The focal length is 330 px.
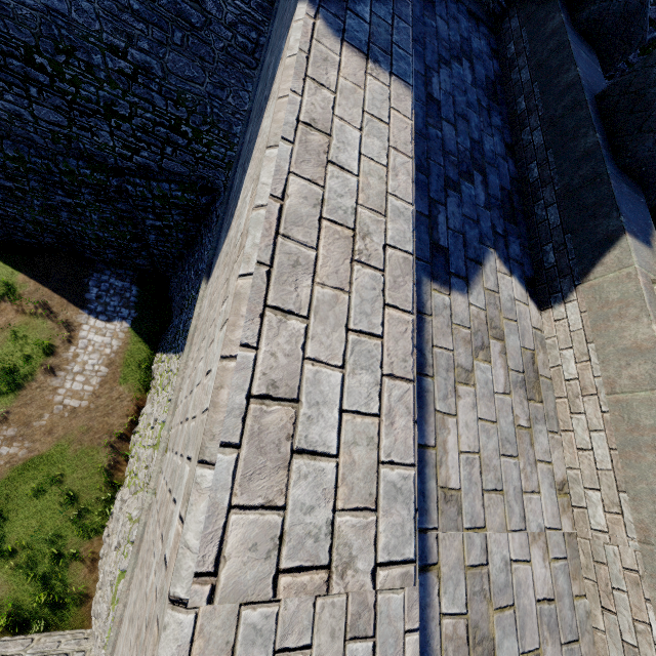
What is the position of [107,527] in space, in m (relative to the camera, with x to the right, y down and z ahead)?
(-8.51, 7.68, 12.64)

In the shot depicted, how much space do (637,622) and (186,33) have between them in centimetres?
1204

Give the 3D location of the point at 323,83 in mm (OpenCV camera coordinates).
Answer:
(-28, -1495, 2006)

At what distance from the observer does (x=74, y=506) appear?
1231 cm

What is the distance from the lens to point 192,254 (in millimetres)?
13898

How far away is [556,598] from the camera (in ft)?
9.95

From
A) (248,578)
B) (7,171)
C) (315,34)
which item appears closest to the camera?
(248,578)

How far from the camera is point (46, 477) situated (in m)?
12.4

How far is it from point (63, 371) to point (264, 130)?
15790 mm

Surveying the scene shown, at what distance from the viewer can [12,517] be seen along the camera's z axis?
11.7 metres

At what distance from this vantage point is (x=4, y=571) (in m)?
11.2

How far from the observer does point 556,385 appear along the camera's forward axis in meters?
3.95

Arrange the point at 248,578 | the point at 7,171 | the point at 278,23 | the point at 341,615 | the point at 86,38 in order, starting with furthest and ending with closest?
1. the point at 7,171
2. the point at 86,38
3. the point at 278,23
4. the point at 341,615
5. the point at 248,578

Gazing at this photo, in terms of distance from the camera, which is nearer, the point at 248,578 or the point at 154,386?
the point at 248,578

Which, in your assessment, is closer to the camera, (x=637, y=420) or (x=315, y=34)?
(x=315, y=34)

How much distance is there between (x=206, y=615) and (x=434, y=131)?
205 inches

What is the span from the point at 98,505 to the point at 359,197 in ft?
53.0

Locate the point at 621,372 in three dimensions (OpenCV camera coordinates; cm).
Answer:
(305, 46, 341)

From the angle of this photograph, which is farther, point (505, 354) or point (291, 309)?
point (505, 354)

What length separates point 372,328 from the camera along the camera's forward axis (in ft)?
5.36

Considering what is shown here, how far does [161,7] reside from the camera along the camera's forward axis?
7133 mm

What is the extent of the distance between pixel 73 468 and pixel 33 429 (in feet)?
6.94

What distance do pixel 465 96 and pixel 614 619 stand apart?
6656mm
